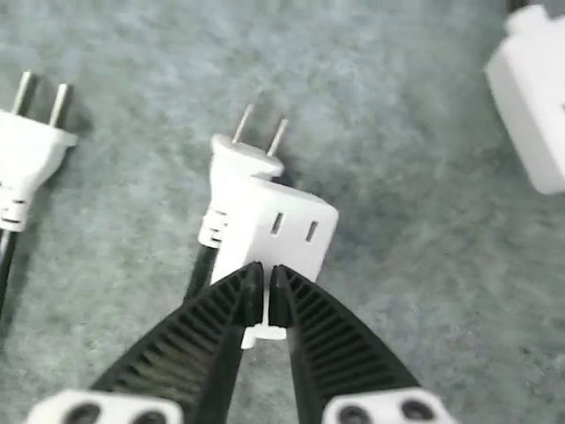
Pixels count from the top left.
| farther of the squarish two-slot socket near (287, 225) and pixel (324, 353) | the squarish two-slot socket near (287, 225) |
